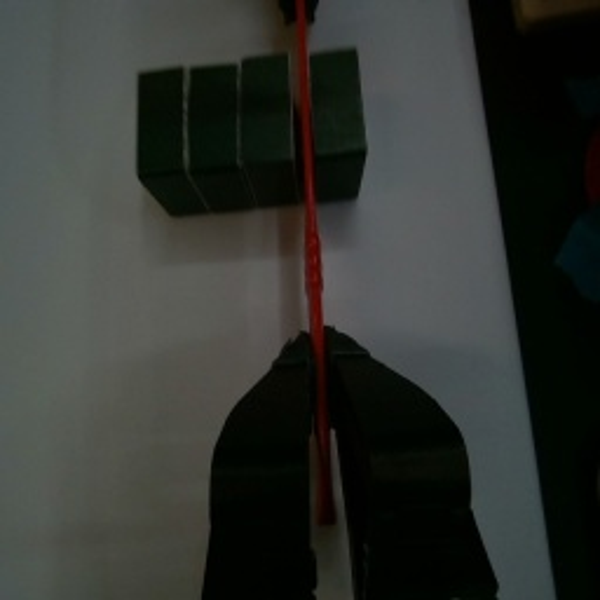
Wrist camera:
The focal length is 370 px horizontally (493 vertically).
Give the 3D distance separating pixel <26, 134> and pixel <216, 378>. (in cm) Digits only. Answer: 14.9
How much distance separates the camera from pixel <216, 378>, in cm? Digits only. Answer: 17.4
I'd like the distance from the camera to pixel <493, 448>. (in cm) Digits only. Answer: 16.2
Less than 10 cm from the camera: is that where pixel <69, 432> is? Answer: No.
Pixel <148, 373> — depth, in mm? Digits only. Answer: 176
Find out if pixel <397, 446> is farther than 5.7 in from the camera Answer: No.
